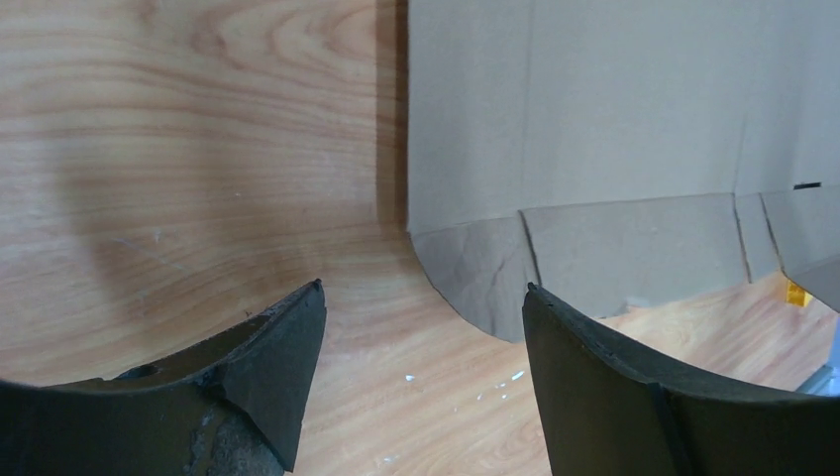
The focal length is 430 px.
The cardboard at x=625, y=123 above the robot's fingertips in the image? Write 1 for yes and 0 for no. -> 1
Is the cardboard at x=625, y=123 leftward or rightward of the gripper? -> right
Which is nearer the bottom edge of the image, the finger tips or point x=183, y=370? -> point x=183, y=370
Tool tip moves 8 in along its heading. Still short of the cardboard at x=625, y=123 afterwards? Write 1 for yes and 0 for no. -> 0
